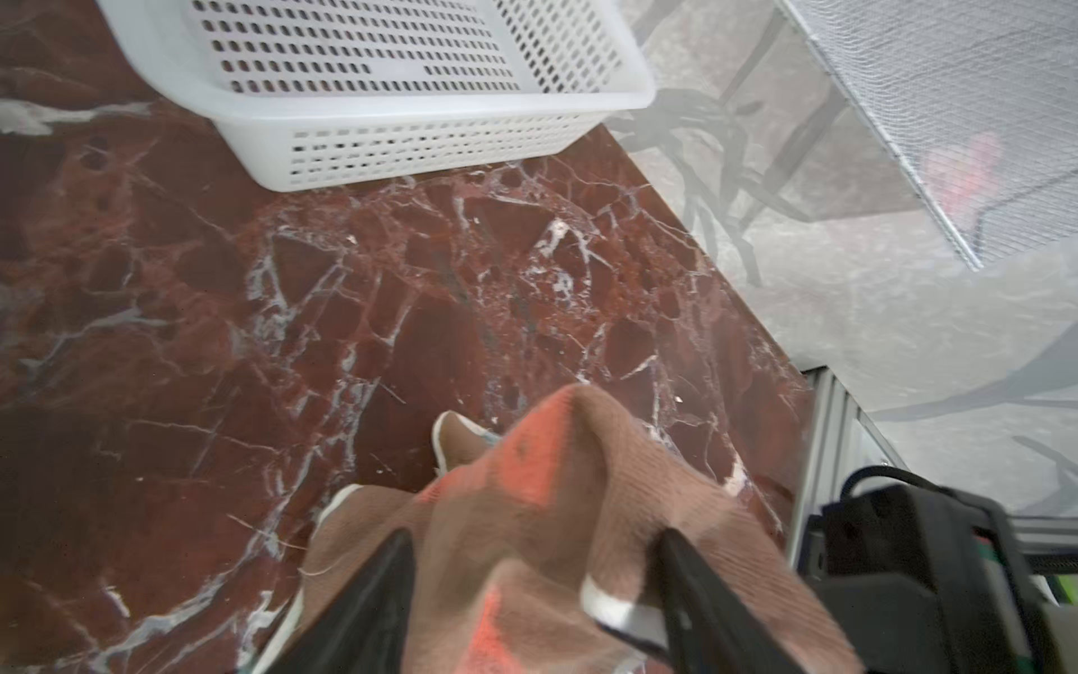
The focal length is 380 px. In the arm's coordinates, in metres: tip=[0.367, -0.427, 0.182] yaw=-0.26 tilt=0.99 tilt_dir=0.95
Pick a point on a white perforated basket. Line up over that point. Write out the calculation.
White perforated basket: at (443, 104)
Where the gripper would land: (402, 537)
Gap right in the image ≈ -0.027 m (measured parallel to the ground, though from here the point appears right of the landing spot)
Gap up in the image ≈ 0.202 m
Image right, in the arm's axes = (cos(yaw), sin(yaw)) = (cos(-0.26), sin(-0.26)) = (0.966, -0.257)
Image up, in the arm's axes = (-sin(yaw), cos(yaw)) = (0.257, 0.966)
Move = gap right × image right + gap up × image up = -0.027 × (0.966, -0.257) + 0.202 × (0.257, 0.966) = (0.026, 0.202) m
Goal = tip + move = (0.367, -0.427) + (0.026, 0.202) = (0.393, -0.225) m
Distance to move = √(0.026² + 0.202²) = 0.204 m
Lined up to begin with (within 0.02 m)? 0.204 ≥ 0.02, so no
